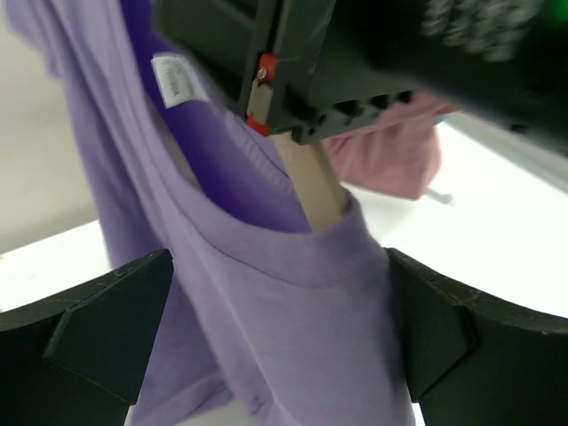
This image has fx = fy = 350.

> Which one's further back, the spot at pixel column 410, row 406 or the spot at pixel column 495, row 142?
The spot at pixel column 495, row 142
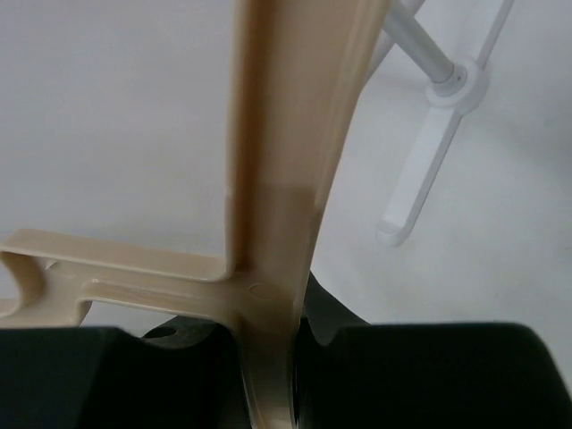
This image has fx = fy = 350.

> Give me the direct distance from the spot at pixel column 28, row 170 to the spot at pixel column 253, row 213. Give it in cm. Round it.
47 cm
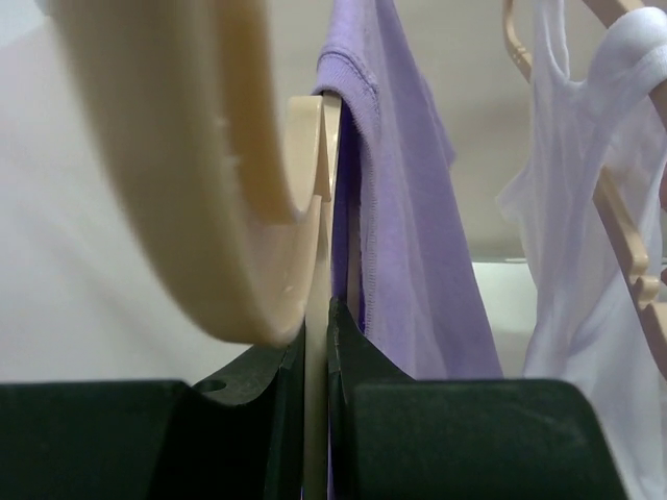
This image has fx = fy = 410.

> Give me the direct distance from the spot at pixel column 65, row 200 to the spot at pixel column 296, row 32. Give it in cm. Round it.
38 cm
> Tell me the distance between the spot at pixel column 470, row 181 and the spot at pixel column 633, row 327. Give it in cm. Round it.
43 cm
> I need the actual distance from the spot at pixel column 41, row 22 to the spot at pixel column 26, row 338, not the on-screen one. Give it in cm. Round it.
32 cm
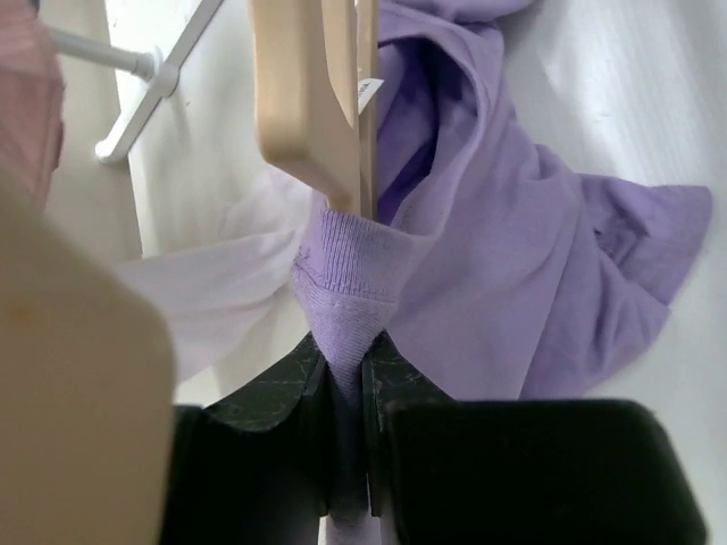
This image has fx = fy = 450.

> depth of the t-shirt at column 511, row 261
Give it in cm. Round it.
24 cm
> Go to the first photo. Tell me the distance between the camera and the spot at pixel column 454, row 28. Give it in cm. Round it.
6 cm
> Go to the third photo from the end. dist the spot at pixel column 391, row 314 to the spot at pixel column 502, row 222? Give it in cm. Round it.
15 cm
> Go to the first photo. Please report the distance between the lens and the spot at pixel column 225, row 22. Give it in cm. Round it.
11 cm
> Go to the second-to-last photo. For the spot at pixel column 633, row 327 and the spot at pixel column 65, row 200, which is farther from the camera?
The spot at pixel column 65, row 200
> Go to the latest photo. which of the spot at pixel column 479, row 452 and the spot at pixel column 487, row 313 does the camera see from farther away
The spot at pixel column 487, row 313
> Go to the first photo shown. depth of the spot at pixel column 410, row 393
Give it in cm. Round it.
12 cm
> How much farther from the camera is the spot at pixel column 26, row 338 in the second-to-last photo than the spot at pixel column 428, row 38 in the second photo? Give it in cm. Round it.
10 cm
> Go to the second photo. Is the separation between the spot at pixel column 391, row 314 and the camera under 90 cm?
Yes
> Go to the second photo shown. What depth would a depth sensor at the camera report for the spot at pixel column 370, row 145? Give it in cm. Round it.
48 cm
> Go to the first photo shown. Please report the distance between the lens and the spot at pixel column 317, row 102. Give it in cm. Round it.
8 cm
